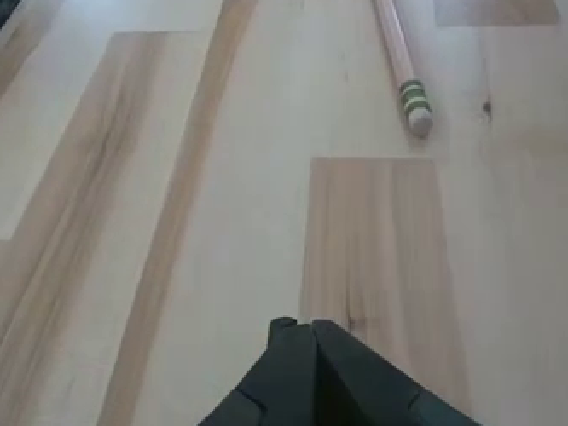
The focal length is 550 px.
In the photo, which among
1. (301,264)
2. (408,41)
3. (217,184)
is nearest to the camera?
(301,264)

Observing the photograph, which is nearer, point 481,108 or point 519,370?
point 519,370

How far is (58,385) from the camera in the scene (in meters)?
0.128

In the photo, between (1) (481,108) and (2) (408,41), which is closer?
(1) (481,108)

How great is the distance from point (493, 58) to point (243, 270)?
0.125m

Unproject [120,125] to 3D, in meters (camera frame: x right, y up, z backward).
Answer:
(-0.057, 0.030, -0.192)

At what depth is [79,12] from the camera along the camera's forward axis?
9.68 inches

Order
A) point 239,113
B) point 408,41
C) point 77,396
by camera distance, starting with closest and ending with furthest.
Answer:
point 77,396
point 239,113
point 408,41

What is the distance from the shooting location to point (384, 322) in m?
0.136

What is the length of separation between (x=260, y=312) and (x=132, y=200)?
57 millimetres

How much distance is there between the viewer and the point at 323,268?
0.148 m

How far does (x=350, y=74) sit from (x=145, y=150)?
0.257 feet

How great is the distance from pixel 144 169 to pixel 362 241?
2.90 inches

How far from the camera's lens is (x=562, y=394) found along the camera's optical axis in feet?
0.400

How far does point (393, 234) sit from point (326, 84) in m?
0.071

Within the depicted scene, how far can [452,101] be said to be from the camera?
19.1 centimetres

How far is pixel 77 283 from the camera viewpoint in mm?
148

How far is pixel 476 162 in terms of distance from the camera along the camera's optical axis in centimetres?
17.1

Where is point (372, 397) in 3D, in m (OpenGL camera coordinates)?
(0.011, -0.024, -0.071)

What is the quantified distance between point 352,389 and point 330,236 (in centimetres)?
8.3

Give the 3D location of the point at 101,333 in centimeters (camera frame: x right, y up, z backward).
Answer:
(-4.7, -3.1, -13.7)

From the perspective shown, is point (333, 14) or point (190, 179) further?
point (333, 14)

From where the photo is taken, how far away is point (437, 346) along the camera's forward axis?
5.15 inches
